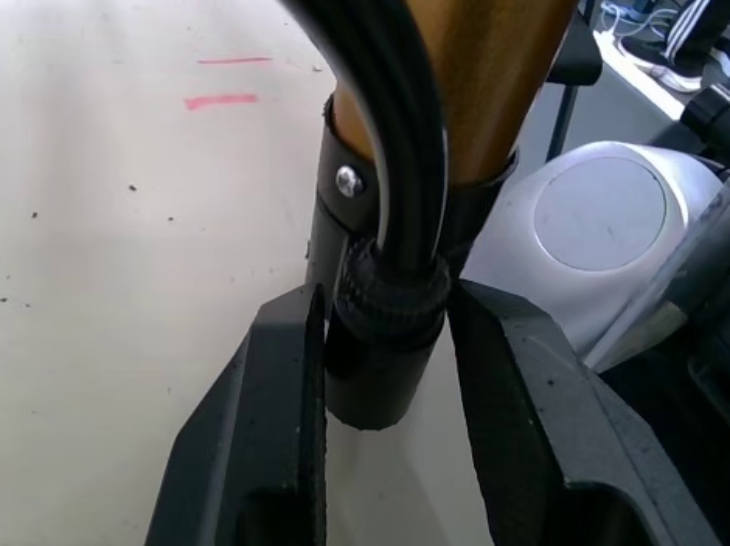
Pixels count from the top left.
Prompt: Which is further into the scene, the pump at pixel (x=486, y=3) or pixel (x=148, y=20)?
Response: pixel (x=148, y=20)

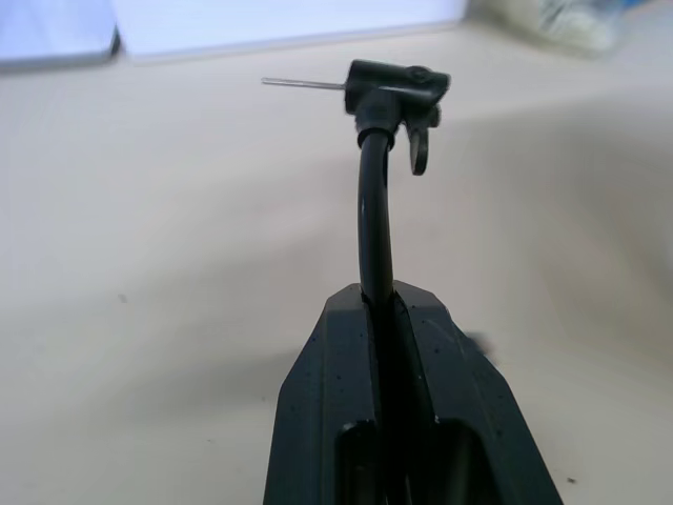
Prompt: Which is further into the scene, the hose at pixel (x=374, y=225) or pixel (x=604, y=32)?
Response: pixel (x=604, y=32)

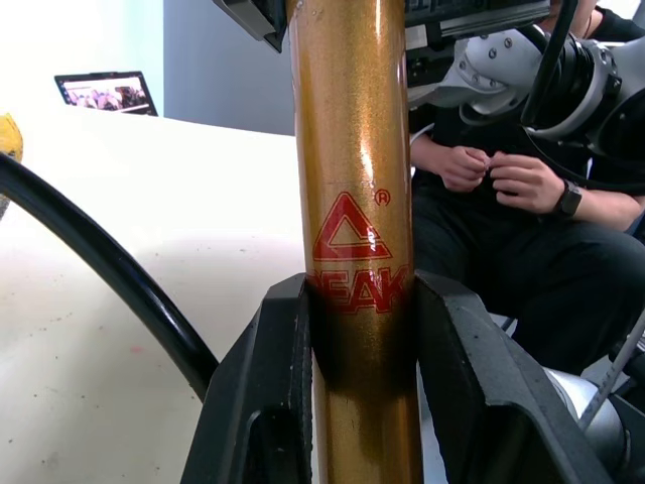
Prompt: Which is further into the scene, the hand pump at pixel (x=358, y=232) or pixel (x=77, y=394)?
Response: pixel (x=77, y=394)

